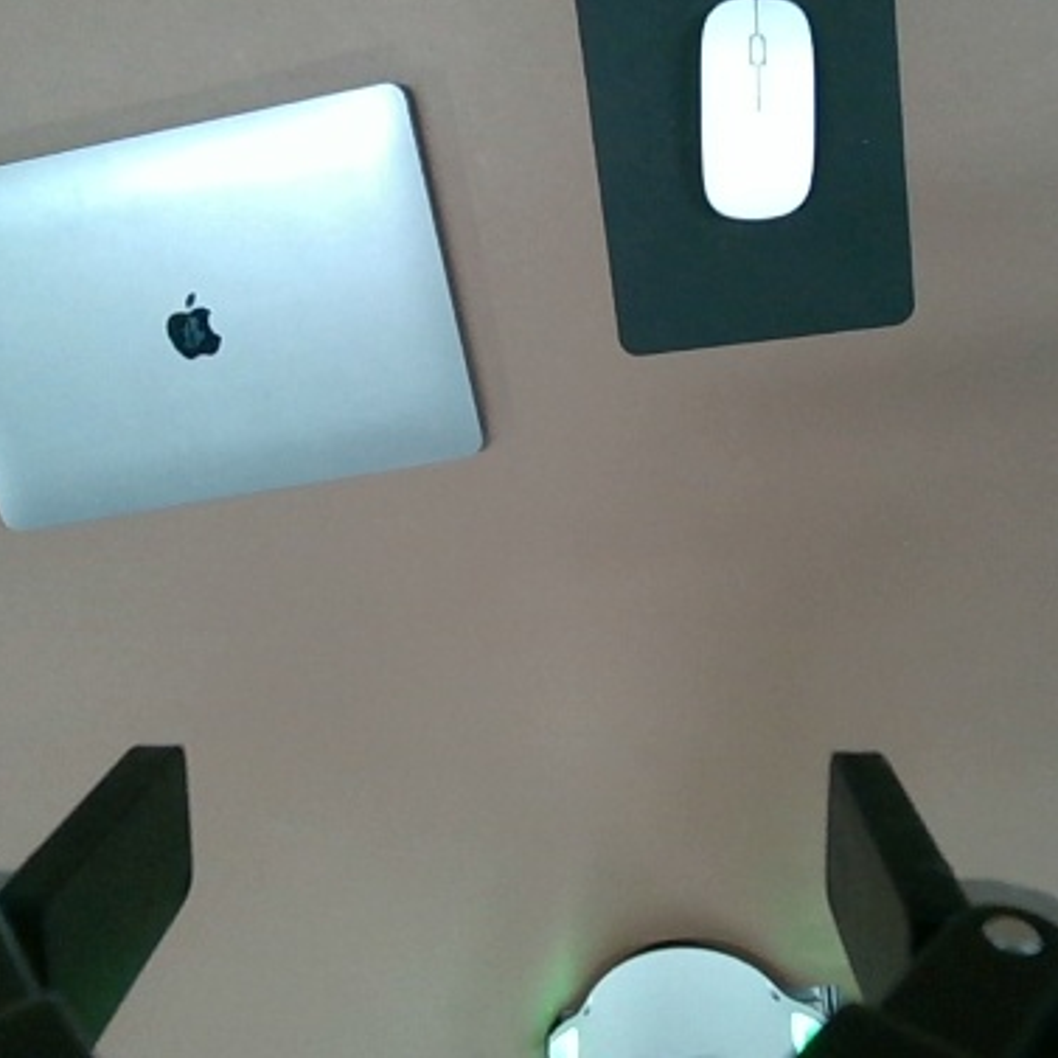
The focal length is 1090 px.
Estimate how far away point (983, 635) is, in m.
0.65
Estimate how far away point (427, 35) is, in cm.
58.3
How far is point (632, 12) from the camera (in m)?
0.57
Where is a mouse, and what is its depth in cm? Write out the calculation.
Location: (756, 60)
Endpoints: (700, 108), (815, 108)
Apparent size = 815 - 700 = 115 px
True size ≈ 5.9 cm
Distance from the camera = focal length × true size / apparent size = 1090 × 5.9 / 115 = 55.9 cm
